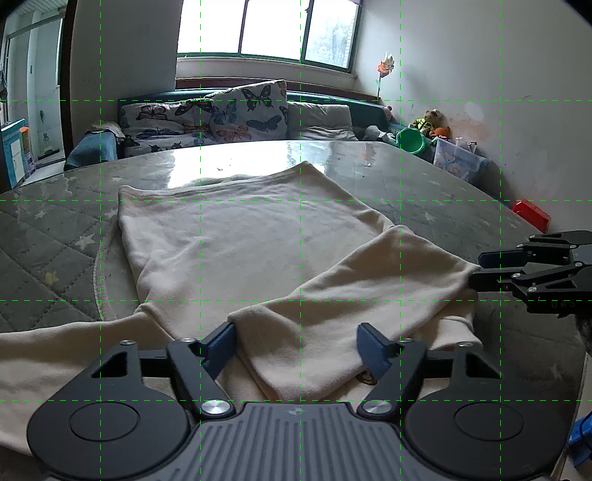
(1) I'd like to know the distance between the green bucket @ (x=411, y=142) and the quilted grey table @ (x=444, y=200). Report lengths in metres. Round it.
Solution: 1.96 m
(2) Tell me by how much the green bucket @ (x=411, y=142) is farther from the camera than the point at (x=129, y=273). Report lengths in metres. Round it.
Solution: 1.91 m
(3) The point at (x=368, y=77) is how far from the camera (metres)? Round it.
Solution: 2.70 m
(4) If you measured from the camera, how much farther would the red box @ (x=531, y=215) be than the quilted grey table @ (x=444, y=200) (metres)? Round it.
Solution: 0.82 m
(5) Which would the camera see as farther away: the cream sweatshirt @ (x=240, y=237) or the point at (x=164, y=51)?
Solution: the point at (x=164, y=51)
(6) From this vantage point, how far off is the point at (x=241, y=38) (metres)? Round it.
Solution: 2.16 m
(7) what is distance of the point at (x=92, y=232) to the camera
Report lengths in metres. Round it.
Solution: 0.24 m
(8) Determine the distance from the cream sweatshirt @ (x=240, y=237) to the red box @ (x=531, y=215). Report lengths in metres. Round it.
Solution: 1.86 m
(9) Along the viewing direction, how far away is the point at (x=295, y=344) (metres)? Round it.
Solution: 0.16 m
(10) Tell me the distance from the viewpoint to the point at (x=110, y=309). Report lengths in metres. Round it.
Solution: 0.17 m
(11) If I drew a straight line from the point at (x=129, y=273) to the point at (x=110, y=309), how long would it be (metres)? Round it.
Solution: 0.04 m
